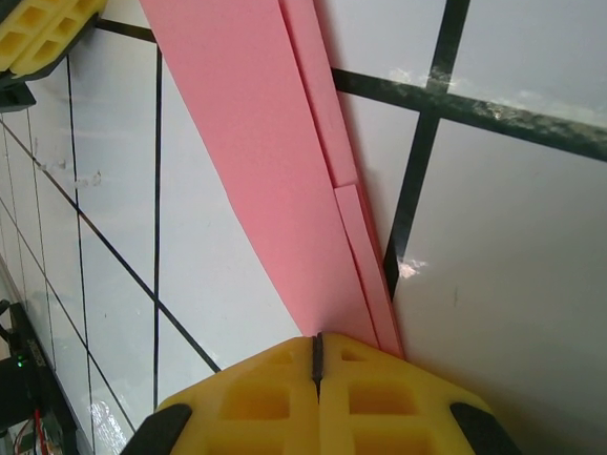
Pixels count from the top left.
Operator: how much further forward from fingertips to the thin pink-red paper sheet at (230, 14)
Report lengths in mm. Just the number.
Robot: 40
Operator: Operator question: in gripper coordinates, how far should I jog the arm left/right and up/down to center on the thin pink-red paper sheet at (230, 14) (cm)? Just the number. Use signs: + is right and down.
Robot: [-2.1, -7.0]
